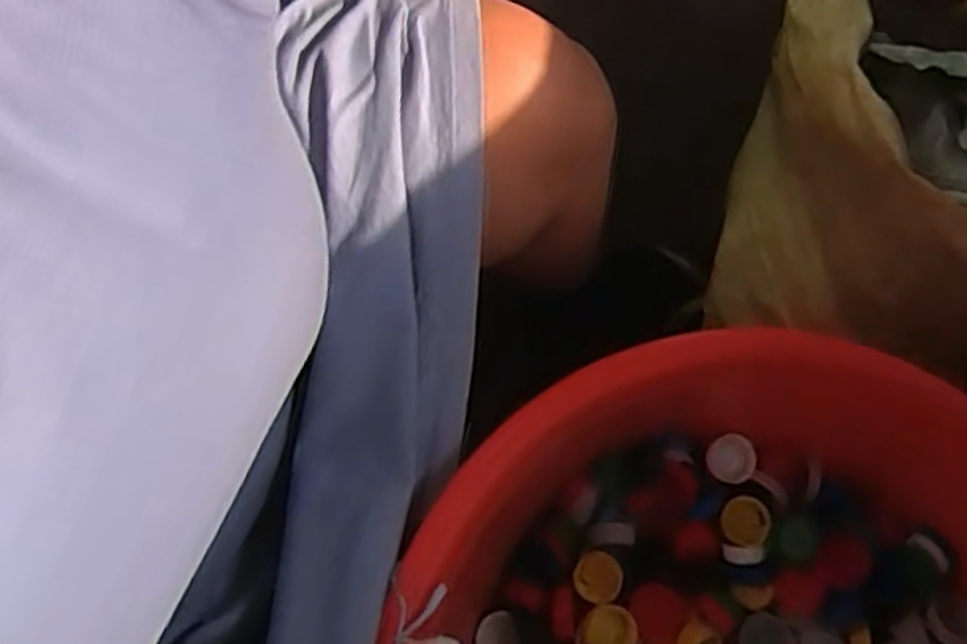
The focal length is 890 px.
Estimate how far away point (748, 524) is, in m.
0.556
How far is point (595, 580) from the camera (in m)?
0.554
